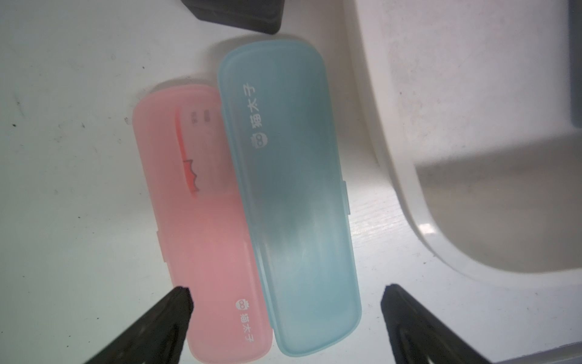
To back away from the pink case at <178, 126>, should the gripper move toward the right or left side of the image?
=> right
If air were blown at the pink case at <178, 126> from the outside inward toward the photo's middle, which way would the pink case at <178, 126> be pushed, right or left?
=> right
